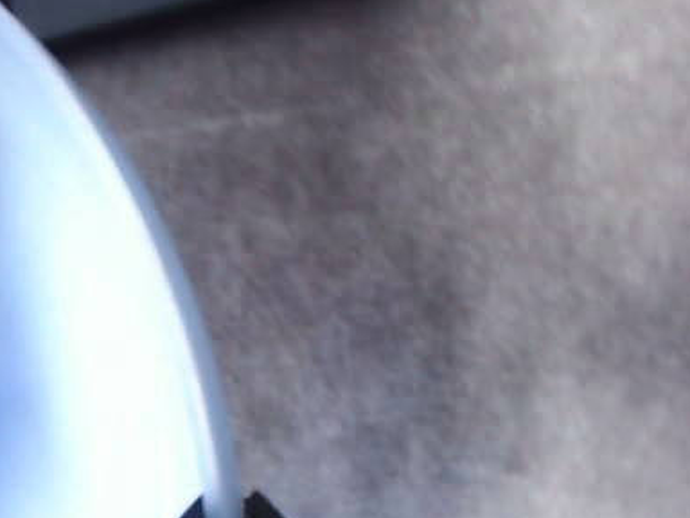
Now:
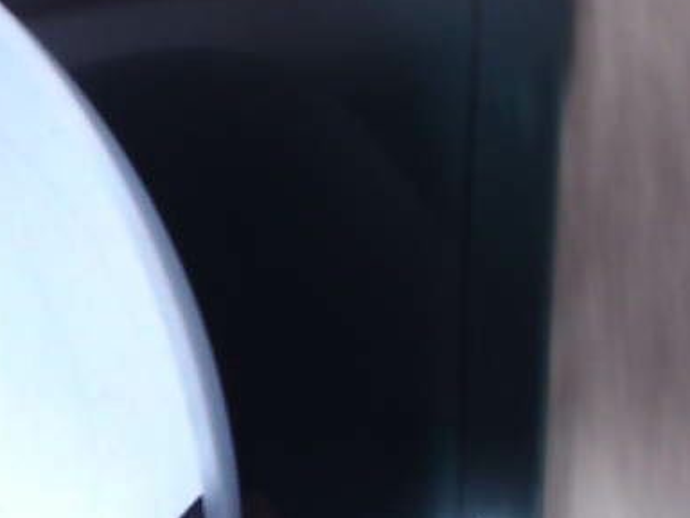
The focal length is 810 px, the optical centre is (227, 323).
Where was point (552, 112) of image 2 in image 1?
out of view
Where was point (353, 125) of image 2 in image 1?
out of view
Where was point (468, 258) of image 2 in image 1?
out of view
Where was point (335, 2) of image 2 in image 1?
out of view
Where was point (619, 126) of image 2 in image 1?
out of view
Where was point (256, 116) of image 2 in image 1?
out of view
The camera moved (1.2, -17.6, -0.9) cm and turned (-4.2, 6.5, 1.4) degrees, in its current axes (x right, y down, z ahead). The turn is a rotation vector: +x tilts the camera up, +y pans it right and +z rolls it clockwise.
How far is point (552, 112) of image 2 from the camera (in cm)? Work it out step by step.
In image 1: out of view, so can't triangulate
Depth ≈ 12.3 cm
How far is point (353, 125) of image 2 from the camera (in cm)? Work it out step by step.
In image 1: out of view, so can't triangulate
Depth ≈ 14.1 cm
